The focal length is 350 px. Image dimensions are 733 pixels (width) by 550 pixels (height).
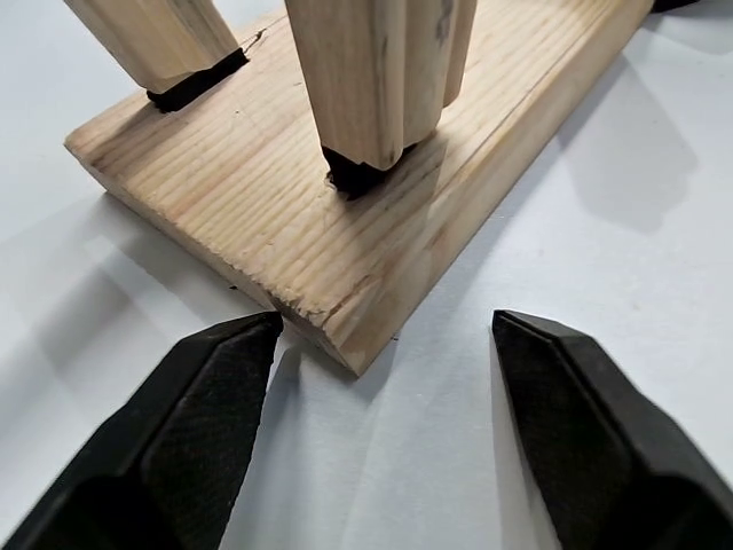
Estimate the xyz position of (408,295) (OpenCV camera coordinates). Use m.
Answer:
(0.009, -0.001, 0.100)

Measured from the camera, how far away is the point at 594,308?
0.340 feet

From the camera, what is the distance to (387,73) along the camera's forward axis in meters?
0.068

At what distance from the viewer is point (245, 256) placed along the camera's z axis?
0.302 ft

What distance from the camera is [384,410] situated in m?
0.096

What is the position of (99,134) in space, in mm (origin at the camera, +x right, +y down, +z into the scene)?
(-106, -62, 131)

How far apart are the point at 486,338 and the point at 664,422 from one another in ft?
0.165

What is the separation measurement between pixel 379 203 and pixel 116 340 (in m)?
0.099

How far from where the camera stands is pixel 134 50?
0.378 feet

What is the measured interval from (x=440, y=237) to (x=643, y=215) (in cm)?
7.4

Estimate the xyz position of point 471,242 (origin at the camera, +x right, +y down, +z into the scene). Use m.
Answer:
(0.032, -0.019, 0.120)

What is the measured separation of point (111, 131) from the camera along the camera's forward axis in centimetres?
13.1

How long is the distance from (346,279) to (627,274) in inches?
3.47

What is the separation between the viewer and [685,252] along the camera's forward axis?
10.9 centimetres

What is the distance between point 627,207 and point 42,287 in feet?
0.701

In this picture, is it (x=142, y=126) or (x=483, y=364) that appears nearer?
(x=483, y=364)

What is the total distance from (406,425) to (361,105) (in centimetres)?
7.8

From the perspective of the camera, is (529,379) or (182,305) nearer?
(529,379)

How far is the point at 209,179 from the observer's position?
0.362 feet

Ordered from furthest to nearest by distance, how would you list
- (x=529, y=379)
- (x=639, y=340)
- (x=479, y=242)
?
(x=479, y=242)
(x=639, y=340)
(x=529, y=379)

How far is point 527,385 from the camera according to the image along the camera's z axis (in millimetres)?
76

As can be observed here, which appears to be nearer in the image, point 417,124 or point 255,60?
point 417,124

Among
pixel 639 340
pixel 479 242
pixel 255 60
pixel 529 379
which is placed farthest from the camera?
pixel 255 60
